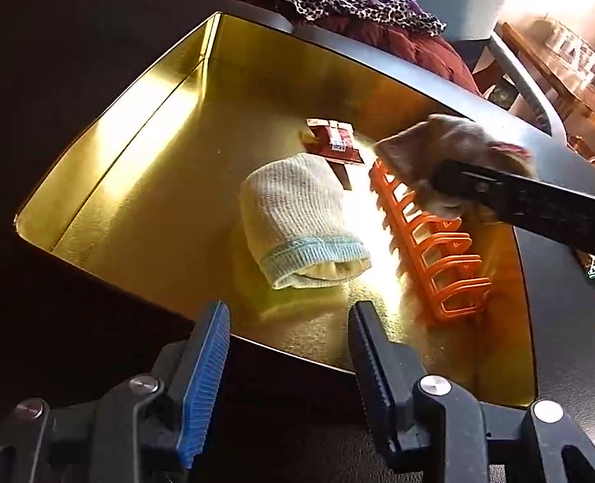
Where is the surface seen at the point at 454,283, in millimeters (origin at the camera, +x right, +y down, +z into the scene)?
(100, 28, 236)

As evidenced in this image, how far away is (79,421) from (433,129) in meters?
0.21

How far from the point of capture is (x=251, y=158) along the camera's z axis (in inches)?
10.99

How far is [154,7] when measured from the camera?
394 mm

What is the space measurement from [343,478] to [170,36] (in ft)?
1.39

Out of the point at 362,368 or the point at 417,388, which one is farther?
the point at 362,368

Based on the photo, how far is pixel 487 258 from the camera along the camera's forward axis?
0.27 m

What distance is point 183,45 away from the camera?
256 mm

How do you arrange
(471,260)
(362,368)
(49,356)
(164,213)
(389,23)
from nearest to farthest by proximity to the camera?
(362,368), (49,356), (164,213), (471,260), (389,23)

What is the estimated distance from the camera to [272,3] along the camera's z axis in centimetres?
65.9

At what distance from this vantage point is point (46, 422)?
0.209 ft

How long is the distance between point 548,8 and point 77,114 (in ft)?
5.28

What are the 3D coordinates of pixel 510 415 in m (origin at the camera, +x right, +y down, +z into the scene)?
(0.048, 0.041, 0.073)

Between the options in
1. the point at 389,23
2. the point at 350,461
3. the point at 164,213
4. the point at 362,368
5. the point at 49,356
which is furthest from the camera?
the point at 389,23

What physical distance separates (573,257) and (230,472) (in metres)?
0.42

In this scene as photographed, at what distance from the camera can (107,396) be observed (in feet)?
0.24

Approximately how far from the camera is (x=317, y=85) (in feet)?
1.12

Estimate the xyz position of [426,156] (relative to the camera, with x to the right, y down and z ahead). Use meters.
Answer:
(0.073, -0.047, 0.208)

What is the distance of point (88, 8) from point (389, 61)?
405 millimetres

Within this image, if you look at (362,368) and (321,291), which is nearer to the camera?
(362,368)

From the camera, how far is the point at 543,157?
503mm

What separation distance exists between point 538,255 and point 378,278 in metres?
0.21

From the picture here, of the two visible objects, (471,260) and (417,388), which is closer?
(417,388)
